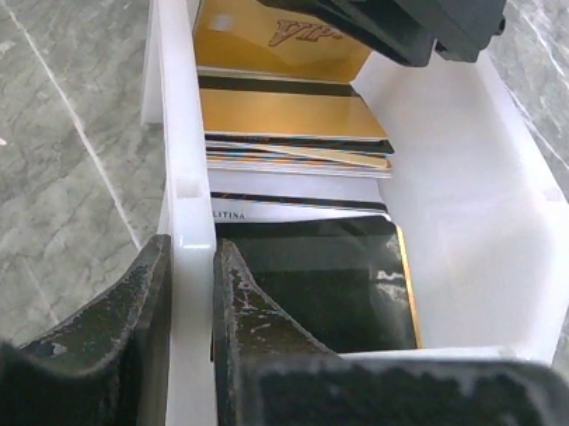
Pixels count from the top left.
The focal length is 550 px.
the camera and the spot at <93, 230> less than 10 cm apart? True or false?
False.

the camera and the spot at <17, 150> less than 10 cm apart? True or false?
False.

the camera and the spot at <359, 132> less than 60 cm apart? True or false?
True.

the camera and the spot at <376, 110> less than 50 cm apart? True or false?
True.

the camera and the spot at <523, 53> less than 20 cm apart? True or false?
False.

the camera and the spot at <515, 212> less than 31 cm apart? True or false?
True.

